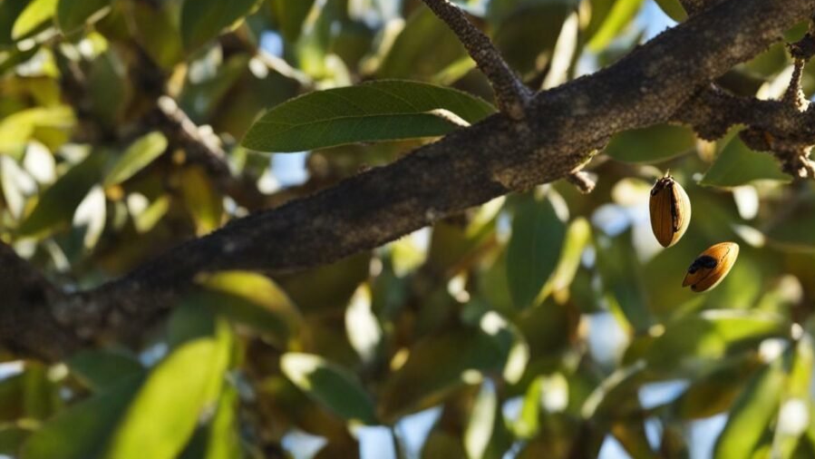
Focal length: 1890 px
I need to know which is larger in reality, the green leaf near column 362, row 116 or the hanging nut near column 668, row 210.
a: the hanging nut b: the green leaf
b
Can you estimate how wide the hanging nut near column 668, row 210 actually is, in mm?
12 millimeters
